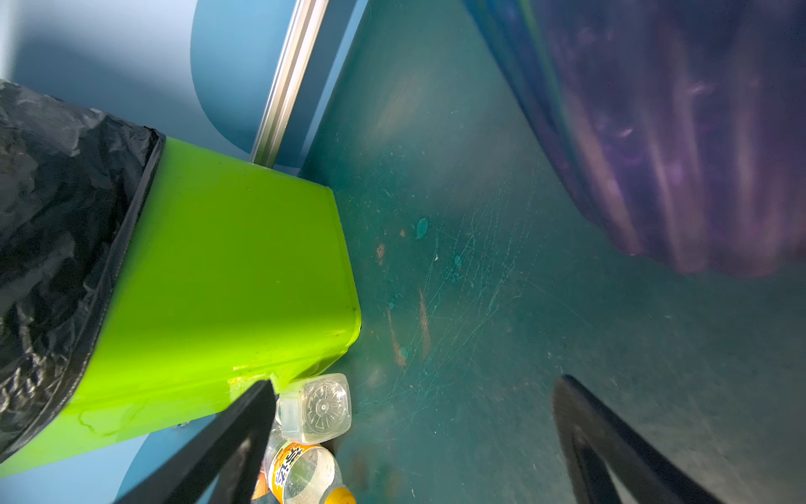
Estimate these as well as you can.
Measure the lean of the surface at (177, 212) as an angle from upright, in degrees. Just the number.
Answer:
3
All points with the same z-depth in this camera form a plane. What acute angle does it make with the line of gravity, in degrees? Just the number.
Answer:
41
